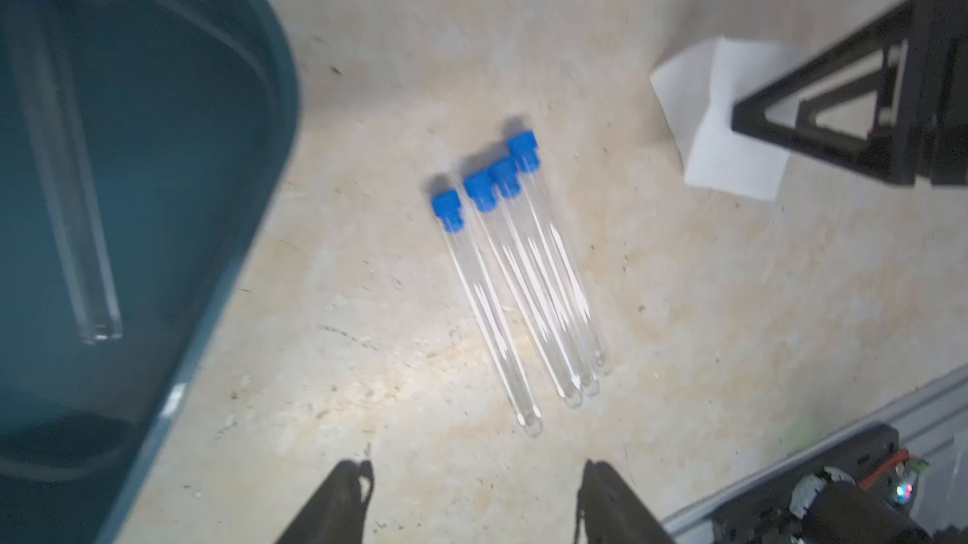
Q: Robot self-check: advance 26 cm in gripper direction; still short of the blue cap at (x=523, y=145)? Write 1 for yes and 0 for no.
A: 0
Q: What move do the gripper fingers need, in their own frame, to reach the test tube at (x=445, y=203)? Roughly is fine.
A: left 1 cm; up 0 cm; forward 15 cm
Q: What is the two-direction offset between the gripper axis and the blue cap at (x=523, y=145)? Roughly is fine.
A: right 4 cm; up 3 cm
